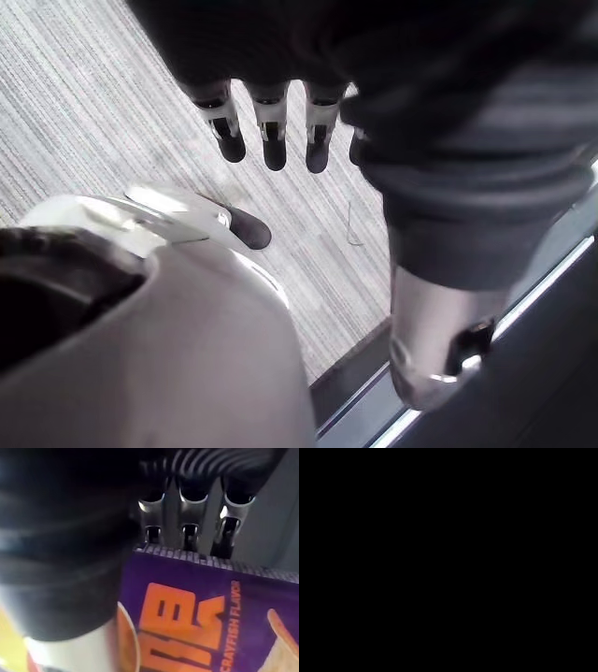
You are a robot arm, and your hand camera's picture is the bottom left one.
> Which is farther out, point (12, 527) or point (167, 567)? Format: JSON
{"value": "point (167, 567)"}
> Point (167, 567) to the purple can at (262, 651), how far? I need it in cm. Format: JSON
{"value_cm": 5.3}
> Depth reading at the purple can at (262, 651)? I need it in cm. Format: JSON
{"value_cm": 8.8}
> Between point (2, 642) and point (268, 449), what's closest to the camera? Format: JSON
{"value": "point (268, 449)"}
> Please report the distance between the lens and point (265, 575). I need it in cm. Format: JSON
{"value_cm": 10.3}
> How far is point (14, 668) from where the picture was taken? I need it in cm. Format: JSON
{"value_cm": 9.7}
